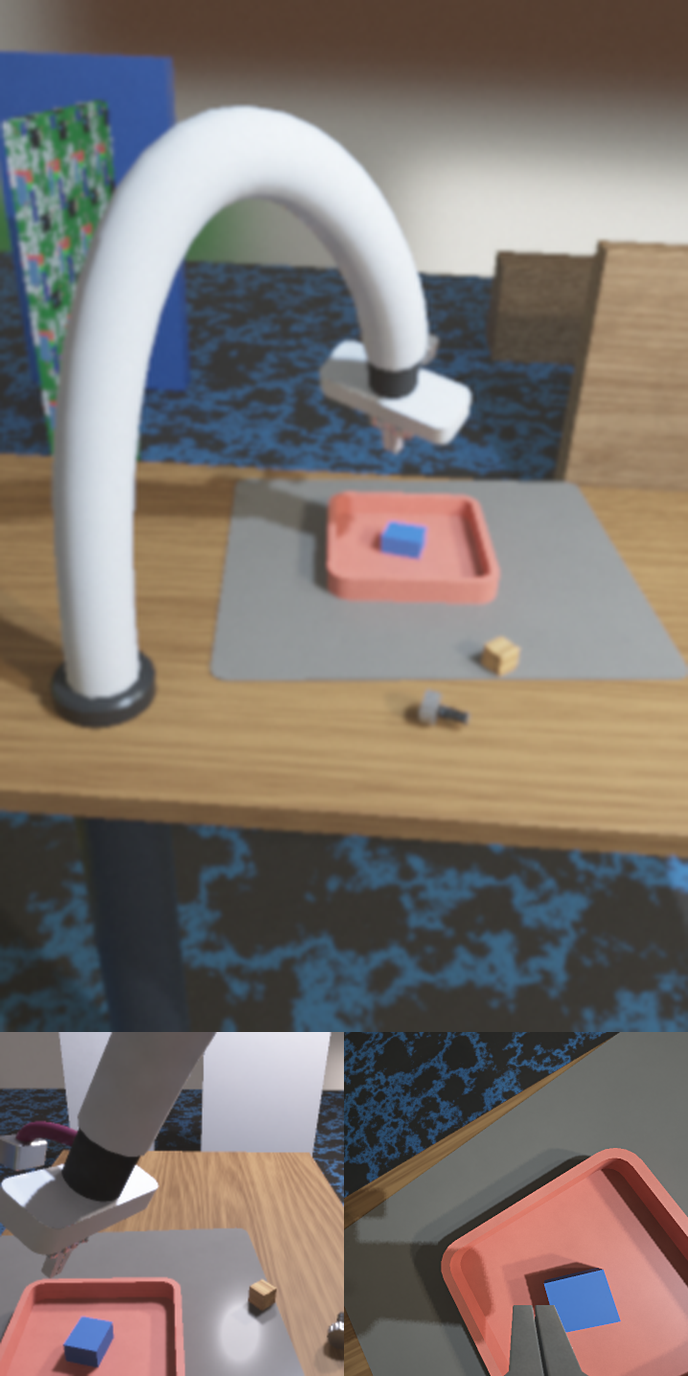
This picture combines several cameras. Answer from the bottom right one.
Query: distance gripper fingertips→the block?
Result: ~99 mm.
